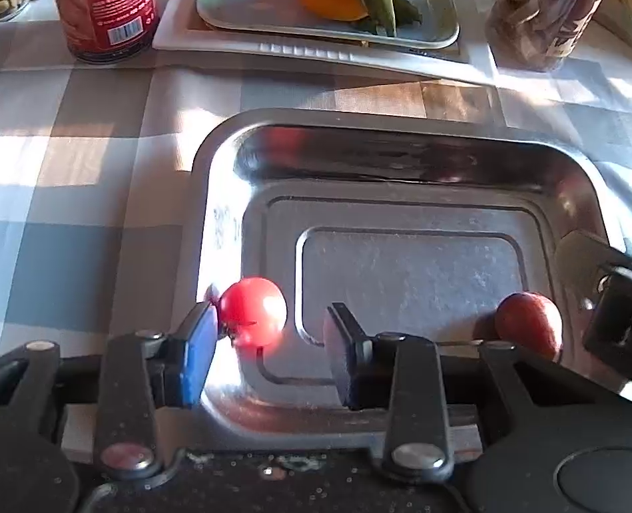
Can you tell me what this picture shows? A black gripper reaches over a shiny metal tray holding two small red fruits, on a table with other food and containers behind it.
If I'm looking through this camera, how far away is the darker red fruit located at (529, 325)? Reply in plain English. Along the camera's viewing axis, the darker red fruit located at (529, 325) is 24 cm out.
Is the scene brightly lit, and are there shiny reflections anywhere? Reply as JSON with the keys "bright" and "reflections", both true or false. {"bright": true, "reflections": true}
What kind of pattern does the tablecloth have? The tablecloth has a checked pattern in grey and white tones.
